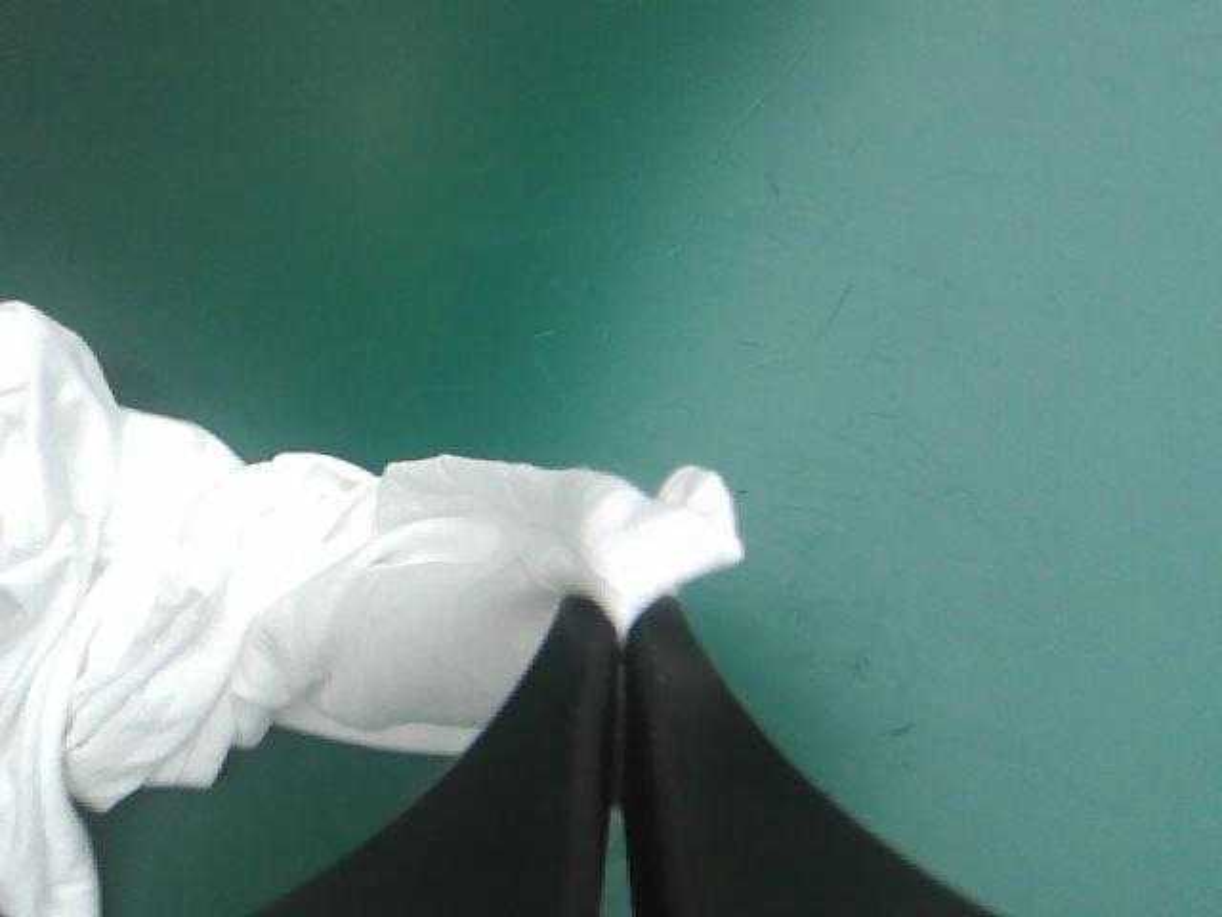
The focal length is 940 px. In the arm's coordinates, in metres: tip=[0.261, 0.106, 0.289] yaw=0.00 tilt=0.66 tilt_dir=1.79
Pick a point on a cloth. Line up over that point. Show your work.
Cloth: pixel (197, 600)
Spot straight below the gripper: (708, 678)
Offset right in the image: about -0.157 m
Offset up in the image: about 0.021 m
Image right, in the arm's axes = (cos(yaw), sin(yaw)) = (cos(0.00), sin(0.00)) = (1.000, 0.000)
Image up, in the arm's axes = (-sin(yaw), cos(yaw)) = (0.000, 1.000)
Move = offset right * image right + offset up * image up = -0.157 * (1.000, 0.000) + 0.021 * (0.000, 1.000) = (-0.157, 0.021) m
Target = tip + move = (0.261, 0.106) + (-0.157, 0.021) = (0.104, 0.127) m
Distance to move = sqrt((-0.157)^2 + 0.021^2) = 0.158 m
Lined up already (within 0.02 m)? 0.158 >= 0.02, so no
